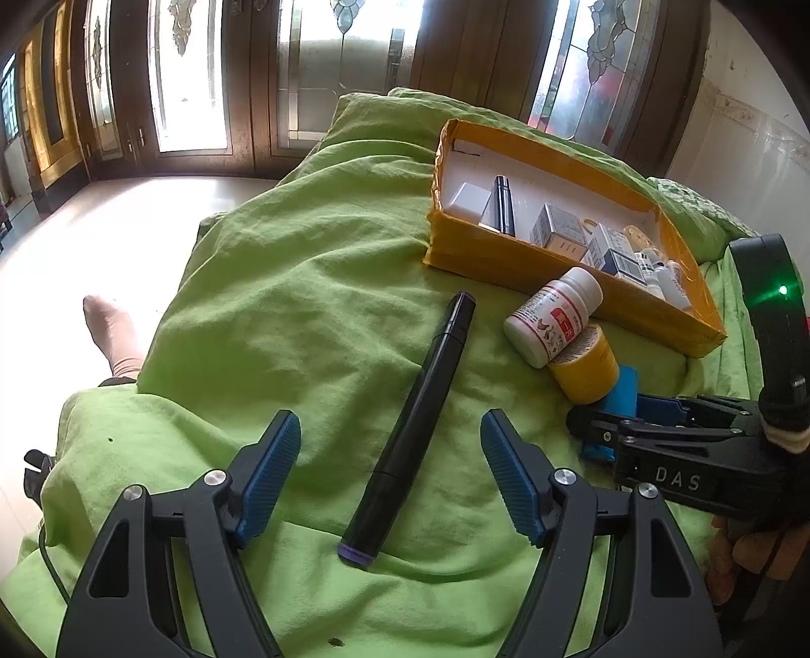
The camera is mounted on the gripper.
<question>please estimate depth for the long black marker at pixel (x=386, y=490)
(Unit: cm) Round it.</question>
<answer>11 centimeters</answer>
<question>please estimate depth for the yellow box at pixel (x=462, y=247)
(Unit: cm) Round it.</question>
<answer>18 centimeters</answer>
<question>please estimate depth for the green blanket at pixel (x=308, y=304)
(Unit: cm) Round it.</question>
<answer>14 centimeters</answer>
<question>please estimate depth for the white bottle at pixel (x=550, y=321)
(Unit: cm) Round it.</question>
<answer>15 centimeters</answer>
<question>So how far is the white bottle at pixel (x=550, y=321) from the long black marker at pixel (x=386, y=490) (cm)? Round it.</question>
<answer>12 centimeters</answer>
